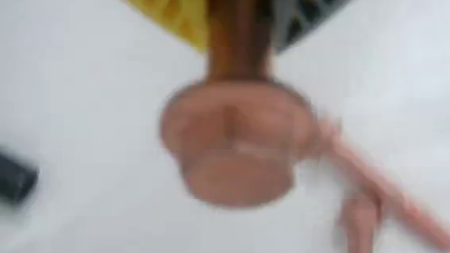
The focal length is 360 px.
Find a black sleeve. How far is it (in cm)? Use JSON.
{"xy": [13, 174], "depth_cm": 30.4}
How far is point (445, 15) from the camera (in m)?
0.30
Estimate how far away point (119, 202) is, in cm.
30.6
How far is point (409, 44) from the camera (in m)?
0.30
